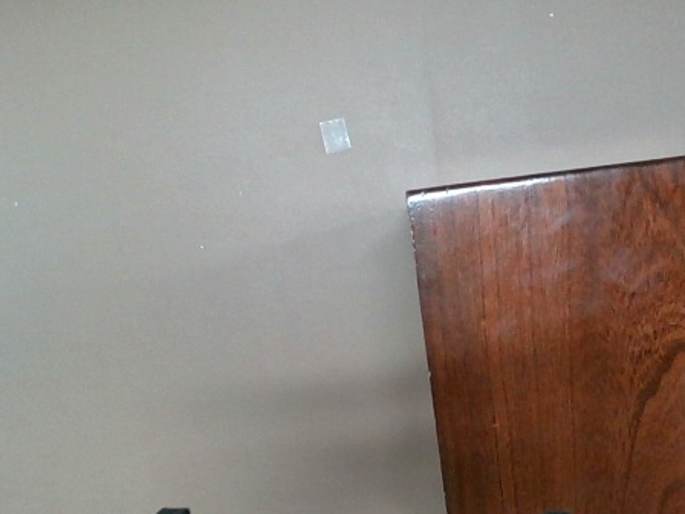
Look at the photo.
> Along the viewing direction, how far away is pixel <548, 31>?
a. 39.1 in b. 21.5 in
b
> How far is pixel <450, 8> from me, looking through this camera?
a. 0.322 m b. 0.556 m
b
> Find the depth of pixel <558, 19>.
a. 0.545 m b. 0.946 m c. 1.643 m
a
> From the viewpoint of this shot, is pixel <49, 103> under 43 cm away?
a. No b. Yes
a
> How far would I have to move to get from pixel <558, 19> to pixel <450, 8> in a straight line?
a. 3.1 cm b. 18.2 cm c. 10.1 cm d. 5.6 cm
c
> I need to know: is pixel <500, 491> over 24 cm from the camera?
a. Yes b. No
a
